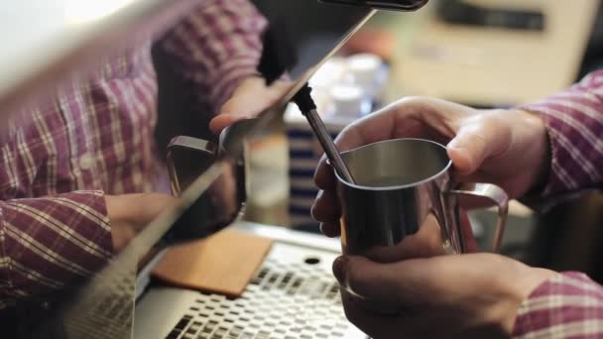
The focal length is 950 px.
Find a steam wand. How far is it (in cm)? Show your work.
Pixel: (321, 131)
Edges: (300, 89), (350, 182)
Size in the image = sqrt((350 - 300)**2 + (182 - 89)**2) = 106 px
Real size ~ 7.5 cm
Depth = focal length * real size / size in the image = 950 * 7.5 / 106 = 67.2 cm
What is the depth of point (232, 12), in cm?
59.5
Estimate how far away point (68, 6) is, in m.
0.49
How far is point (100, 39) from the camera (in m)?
0.48
